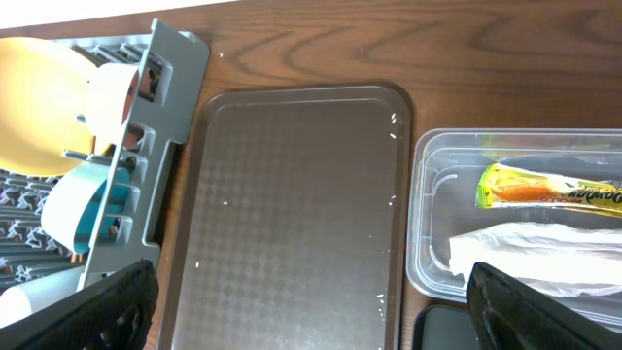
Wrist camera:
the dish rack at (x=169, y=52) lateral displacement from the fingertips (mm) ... left 190
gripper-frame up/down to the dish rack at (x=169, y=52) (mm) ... up 44
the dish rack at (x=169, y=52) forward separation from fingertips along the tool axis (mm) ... 379
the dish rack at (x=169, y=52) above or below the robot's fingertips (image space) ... above
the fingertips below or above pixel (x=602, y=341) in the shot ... above
